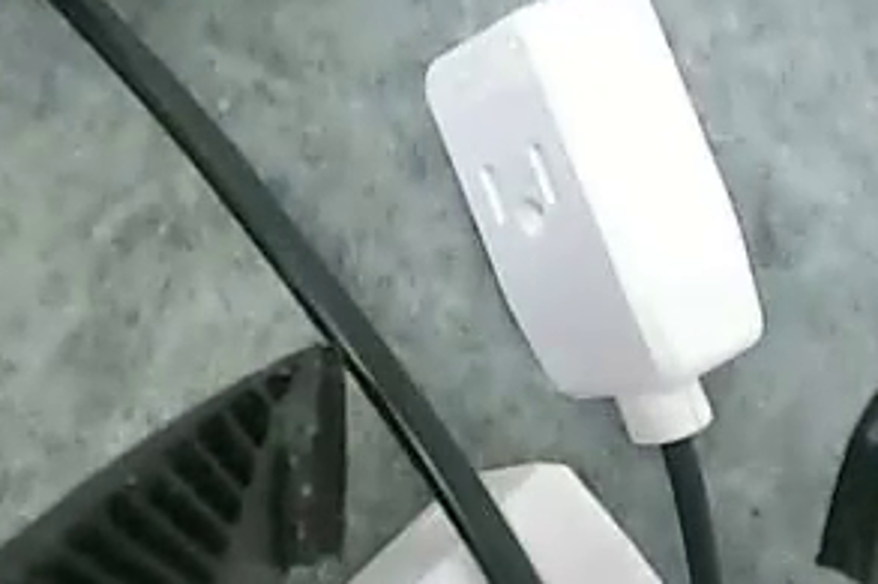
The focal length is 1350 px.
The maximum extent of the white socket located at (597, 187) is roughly 2.3 inches.
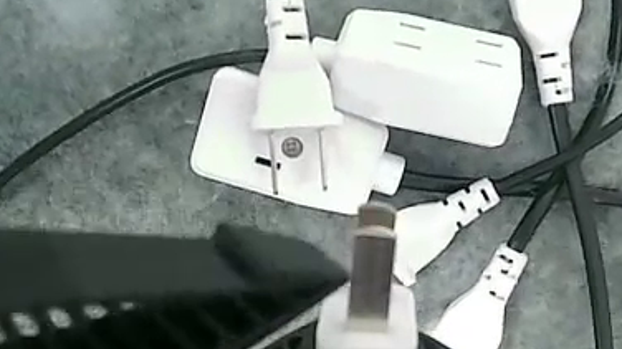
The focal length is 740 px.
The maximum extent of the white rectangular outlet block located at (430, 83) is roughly 2.1 inches.
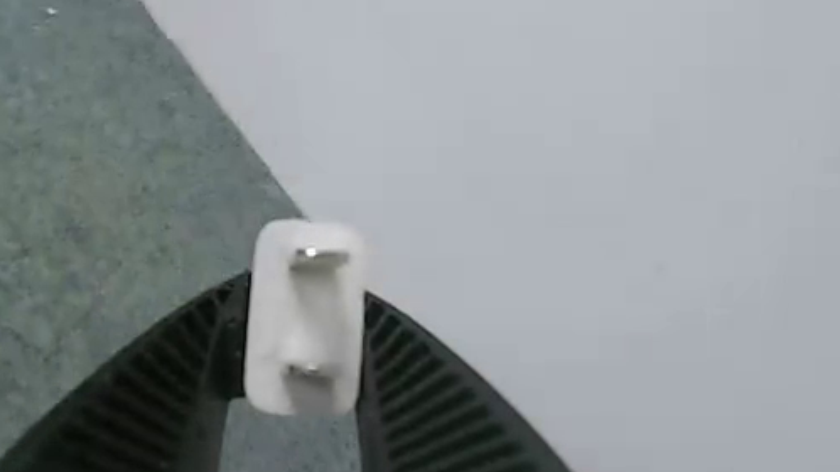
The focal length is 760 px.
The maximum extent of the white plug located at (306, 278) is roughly 1.2 inches.
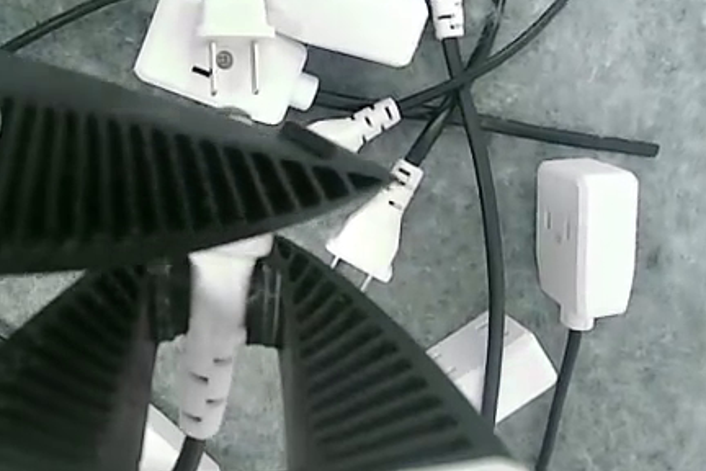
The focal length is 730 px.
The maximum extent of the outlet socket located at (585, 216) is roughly 2.3 inches.
